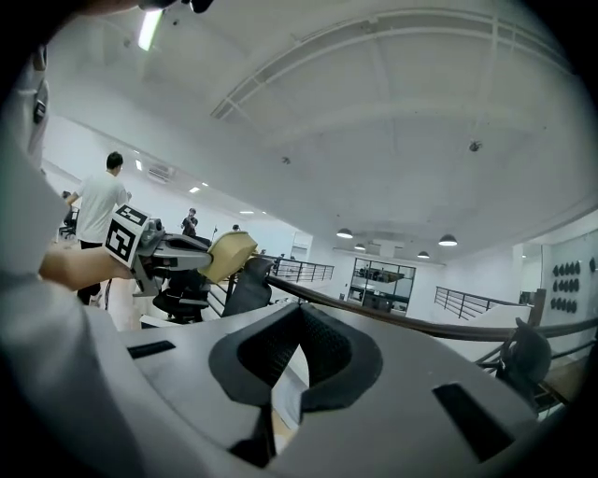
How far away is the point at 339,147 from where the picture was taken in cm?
276.9

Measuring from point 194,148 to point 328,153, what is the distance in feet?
9.813

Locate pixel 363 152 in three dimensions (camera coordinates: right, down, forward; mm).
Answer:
(1406, -1789, 2699)

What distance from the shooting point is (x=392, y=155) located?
2.488 meters

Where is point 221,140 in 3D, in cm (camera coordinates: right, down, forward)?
(-173.9, -209.6, 259.1)

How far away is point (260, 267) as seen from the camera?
3.351 feet

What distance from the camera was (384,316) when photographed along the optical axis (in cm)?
69.6

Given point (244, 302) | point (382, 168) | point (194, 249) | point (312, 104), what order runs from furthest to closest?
point (382, 168)
point (312, 104)
point (244, 302)
point (194, 249)

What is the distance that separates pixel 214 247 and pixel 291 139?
131.58 inches

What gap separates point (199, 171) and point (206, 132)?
880 millimetres

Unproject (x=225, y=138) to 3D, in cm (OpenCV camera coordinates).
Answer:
(-165.8, -214.1, 260.3)

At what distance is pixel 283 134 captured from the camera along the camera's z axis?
2732mm

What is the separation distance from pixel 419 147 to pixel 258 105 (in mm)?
3220

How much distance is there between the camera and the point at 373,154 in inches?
104.53

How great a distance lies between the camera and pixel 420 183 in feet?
9.214

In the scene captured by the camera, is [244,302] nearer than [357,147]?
Yes

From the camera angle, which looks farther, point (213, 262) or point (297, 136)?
point (297, 136)

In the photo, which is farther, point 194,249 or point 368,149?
point 368,149

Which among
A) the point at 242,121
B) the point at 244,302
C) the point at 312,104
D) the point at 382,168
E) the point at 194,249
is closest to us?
the point at 194,249

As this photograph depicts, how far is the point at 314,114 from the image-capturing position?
2.150m

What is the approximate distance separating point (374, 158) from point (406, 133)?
0.896 m

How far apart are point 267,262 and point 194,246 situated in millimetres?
827

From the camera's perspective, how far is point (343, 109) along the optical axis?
1.921 m
